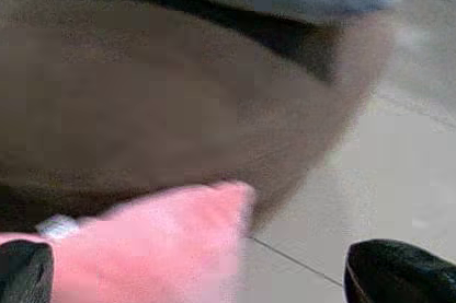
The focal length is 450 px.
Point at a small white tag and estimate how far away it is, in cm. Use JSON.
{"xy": [58, 226], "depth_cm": 45.6}
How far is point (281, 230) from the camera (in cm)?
86.6
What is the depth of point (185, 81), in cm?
49.3
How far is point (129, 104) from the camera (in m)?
0.478
